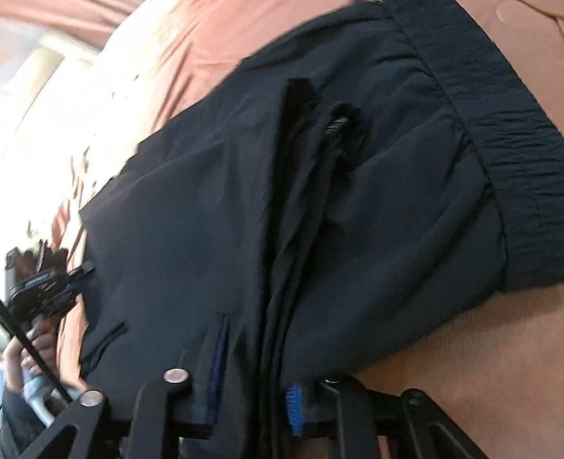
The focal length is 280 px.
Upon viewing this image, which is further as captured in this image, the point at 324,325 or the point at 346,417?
the point at 324,325

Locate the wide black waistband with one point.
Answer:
(531, 162)

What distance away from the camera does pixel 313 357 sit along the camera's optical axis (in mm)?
89

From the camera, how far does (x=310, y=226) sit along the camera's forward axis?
0.118 metres

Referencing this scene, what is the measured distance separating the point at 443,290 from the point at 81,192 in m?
0.777

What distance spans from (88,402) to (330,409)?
0.223ft

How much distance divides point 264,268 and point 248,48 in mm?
387

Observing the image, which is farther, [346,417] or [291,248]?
[291,248]

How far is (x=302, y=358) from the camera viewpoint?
3.53 inches

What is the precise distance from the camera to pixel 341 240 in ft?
0.393

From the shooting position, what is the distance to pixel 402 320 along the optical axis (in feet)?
0.314

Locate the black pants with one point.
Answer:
(370, 216)

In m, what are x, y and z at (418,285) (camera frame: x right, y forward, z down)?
(0.052, 0.100, 0.020)

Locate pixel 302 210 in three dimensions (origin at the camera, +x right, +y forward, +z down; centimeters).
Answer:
(0.9, 12.0, -0.8)

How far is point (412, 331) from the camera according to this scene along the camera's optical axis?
9.5 cm

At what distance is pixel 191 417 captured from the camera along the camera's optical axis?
61mm

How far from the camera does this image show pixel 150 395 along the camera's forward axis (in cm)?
6.2

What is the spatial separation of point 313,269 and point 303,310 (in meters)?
0.018
